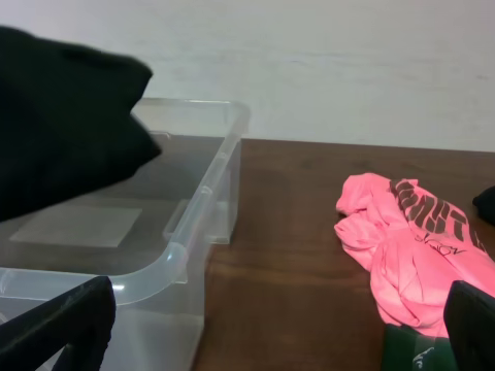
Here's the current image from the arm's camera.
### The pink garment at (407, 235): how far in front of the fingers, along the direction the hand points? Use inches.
8.0 in

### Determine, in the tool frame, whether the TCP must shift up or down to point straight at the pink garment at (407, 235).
down

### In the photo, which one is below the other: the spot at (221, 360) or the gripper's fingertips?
the spot at (221, 360)

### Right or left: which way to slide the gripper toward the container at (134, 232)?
left

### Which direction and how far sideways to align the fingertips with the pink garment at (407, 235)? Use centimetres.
12.3 cm right

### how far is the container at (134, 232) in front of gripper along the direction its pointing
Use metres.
0.240 m

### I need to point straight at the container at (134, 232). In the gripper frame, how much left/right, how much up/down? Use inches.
6.4 in left, then 5.1 in down

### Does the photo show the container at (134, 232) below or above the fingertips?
above

